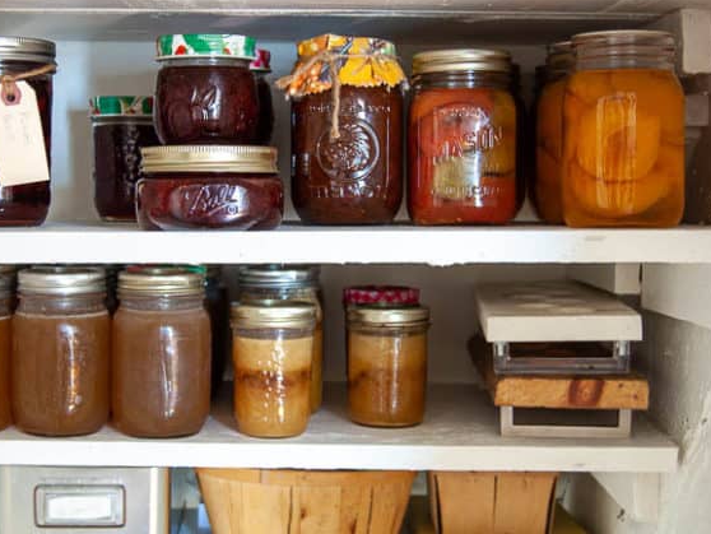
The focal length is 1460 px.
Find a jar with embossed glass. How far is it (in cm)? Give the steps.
Location: (345, 130)
Edges: (344, 37), (347, 223)
Apparent size = √((347 − 344)² + (223 − 37)²) = 186 px
True size ≈ 16.9 cm
Distance from the camera = focal length × true size / apparent size = 1460 × 16.9 / 186 = 132.7 cm
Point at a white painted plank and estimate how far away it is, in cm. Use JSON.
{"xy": [320, 447], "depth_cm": 131.3}
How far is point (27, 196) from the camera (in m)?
1.33
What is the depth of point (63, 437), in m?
1.33
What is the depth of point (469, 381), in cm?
155.5
